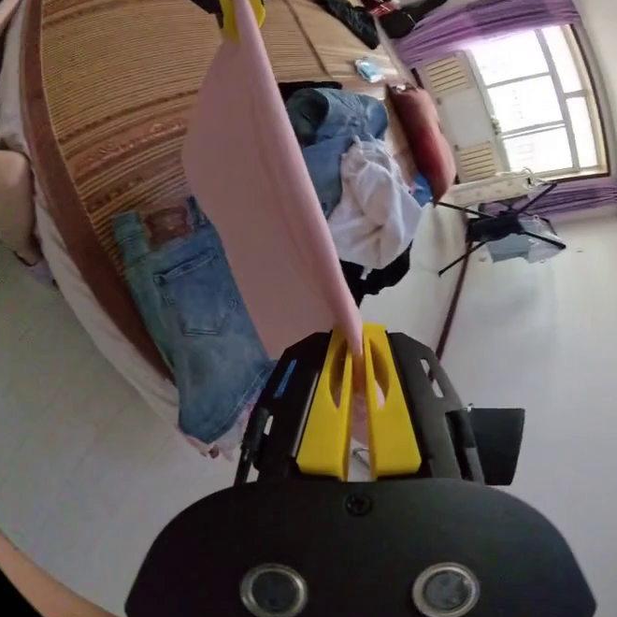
> For this image, determine the depth of the point at x=504, y=81. (in m) Number only.
2.6
> Ranking the point at x=475, y=158 and the point at x=577, y=179 by distance from the camera, which comes out farther?
point at x=475, y=158
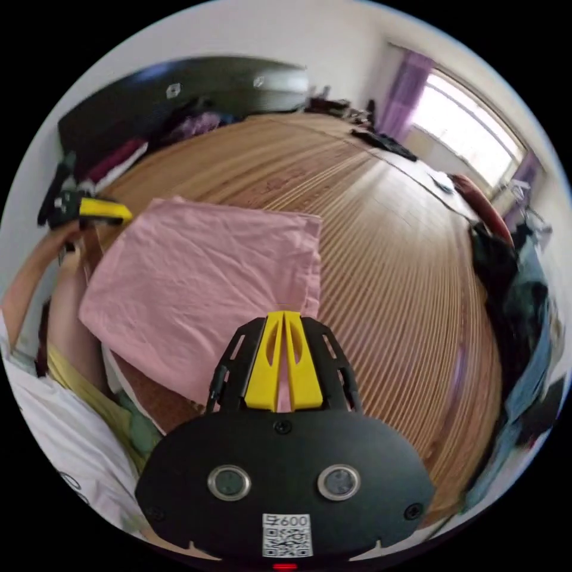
> For this image, determine the depth of the point at x=269, y=287. (in m) Number only.
0.3
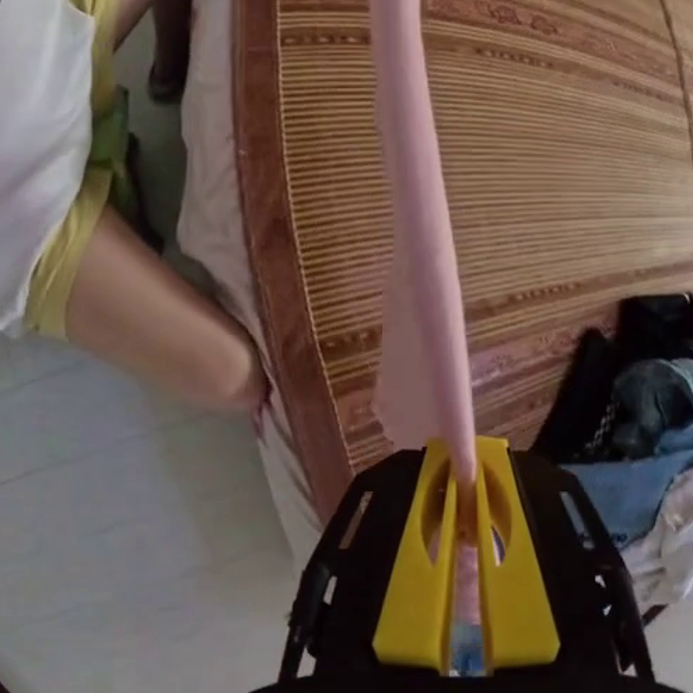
> For this image, determine the depth of the point at x=181, y=650. (in m) Number only.
1.3
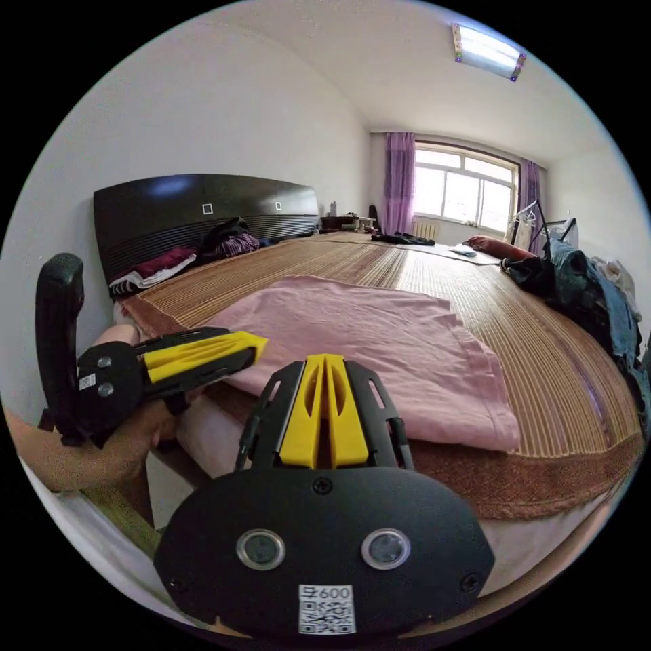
> For this image, determine the depth of the point at x=227, y=251. (in m) Number only.
1.1
